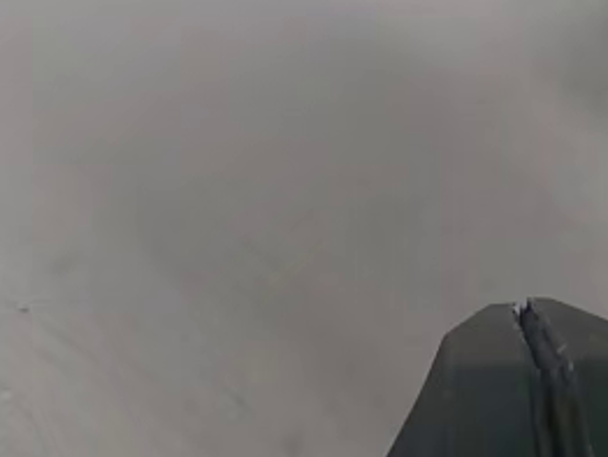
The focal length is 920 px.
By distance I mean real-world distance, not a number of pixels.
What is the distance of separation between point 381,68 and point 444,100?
0.016m

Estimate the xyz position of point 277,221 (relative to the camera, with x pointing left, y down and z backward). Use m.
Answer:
(0.005, -0.001, -0.179)

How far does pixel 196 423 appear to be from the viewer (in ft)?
0.500

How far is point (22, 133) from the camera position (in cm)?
19.0

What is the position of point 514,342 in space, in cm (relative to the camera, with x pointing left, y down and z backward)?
(-1.8, 1.0, -7.8)

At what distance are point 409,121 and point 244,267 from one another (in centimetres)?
5.2

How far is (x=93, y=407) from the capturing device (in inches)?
6.06

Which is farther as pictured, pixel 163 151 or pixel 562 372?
pixel 163 151

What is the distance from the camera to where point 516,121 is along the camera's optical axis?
201 mm

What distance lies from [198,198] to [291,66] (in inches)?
1.69

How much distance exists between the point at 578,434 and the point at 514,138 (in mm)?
139

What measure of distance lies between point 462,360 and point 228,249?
0.103 meters

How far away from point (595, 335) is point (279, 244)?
0.103 m

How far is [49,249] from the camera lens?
0.173m

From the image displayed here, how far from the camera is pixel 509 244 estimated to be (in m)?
0.179

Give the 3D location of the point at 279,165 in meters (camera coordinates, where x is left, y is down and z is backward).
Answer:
(0.004, -0.013, -0.188)

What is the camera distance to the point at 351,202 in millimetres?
183

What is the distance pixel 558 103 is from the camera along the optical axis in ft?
0.676

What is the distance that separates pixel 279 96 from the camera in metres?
0.200
